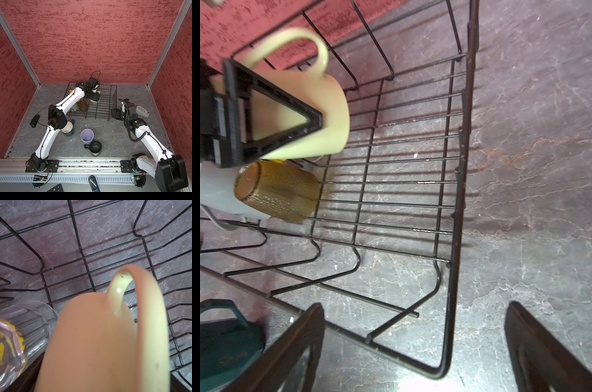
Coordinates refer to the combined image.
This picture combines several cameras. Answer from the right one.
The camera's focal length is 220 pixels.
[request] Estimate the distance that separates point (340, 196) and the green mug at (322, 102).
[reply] The straight-line distance between point (340, 196) and the green mug at (322, 102) is 6.0 in.
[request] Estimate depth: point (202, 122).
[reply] Point (202, 122) appears at a camera distance of 6.0 in.
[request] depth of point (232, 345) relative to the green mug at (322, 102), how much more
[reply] The offset in depth of point (232, 345) relative to the green mug at (322, 102) is 3.7 in.
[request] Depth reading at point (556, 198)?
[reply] The distance from the camera to point (556, 198) comes out to 7.7 in.
